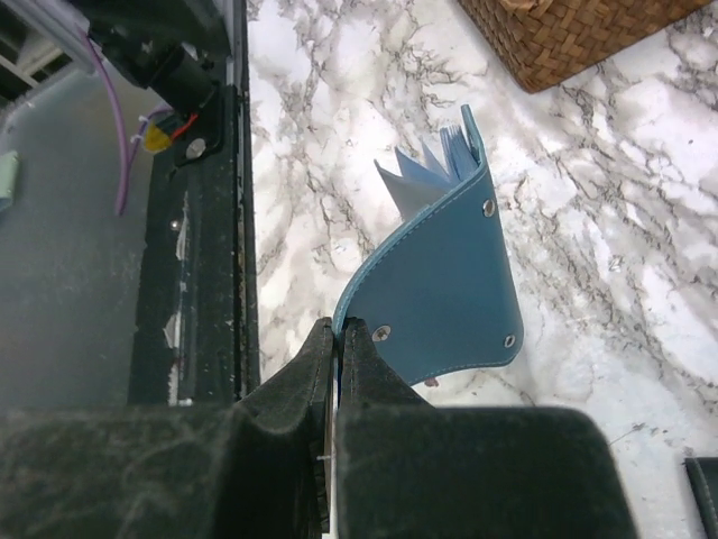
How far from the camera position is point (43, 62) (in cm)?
218.8

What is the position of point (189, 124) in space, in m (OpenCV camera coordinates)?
(-0.217, -0.186, 0.547)

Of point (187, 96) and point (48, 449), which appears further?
point (187, 96)

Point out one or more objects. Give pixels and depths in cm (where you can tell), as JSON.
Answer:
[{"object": "card holder", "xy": [442, 291], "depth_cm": 15.9}, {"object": "pockets", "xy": [426, 168]}]

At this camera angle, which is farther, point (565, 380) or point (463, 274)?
point (565, 380)

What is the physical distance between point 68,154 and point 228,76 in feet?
1.041

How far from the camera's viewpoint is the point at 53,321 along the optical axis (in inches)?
20.45

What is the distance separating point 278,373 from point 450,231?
0.082 meters

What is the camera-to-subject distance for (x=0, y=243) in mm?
661

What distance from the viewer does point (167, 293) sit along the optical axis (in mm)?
449

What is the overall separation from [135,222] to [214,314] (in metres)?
0.202

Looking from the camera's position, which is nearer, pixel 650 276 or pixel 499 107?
pixel 650 276

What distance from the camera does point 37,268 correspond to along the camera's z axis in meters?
0.585

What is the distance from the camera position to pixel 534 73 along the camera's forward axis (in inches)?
13.34

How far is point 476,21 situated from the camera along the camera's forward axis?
1.319 ft

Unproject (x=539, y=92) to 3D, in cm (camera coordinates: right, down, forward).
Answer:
(14.4, -14.7, 35.5)

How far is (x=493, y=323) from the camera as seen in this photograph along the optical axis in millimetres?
181

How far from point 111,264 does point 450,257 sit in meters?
0.484
